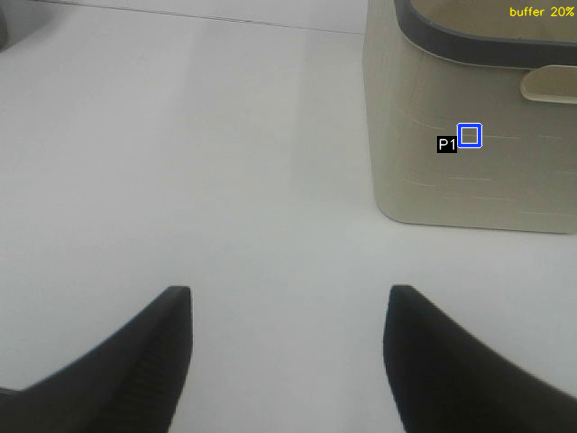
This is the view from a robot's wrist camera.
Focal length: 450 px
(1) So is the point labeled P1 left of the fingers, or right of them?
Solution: right
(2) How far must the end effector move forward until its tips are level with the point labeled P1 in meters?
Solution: 0.240 m
